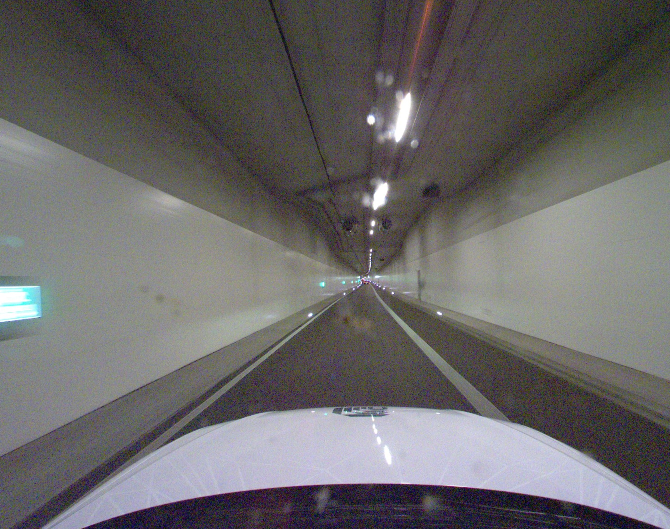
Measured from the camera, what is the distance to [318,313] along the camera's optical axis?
1673 centimetres

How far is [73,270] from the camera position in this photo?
13.0ft

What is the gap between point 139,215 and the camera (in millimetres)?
5191

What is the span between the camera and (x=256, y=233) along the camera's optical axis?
10938mm

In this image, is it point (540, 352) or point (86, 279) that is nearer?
point (86, 279)

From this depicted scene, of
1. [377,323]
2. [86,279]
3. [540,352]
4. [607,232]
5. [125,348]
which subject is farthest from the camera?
[377,323]

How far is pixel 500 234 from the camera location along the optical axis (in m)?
9.94

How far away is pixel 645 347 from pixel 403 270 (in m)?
30.2

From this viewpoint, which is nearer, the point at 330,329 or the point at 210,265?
the point at 210,265

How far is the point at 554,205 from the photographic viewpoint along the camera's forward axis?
708 centimetres

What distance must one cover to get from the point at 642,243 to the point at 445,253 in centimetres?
1175

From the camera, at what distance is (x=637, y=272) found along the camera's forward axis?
4943 mm

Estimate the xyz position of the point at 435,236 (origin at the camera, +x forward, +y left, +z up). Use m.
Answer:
(18.62, -5.66, 1.54)

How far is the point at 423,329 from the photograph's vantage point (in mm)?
9968

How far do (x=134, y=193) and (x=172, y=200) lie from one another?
1.03m

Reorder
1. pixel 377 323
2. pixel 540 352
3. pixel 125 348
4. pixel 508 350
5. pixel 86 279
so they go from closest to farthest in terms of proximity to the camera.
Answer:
pixel 86 279, pixel 125 348, pixel 540 352, pixel 508 350, pixel 377 323

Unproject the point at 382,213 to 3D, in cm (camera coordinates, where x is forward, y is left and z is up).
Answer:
(2295, -331, 339)

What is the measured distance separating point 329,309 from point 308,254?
4176 mm

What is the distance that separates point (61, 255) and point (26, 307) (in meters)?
0.67

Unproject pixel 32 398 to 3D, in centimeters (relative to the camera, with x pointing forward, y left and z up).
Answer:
(336, 287, -127)

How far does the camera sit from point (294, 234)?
17.1 metres

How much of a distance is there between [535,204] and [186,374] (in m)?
8.30

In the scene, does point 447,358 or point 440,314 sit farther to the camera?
point 440,314
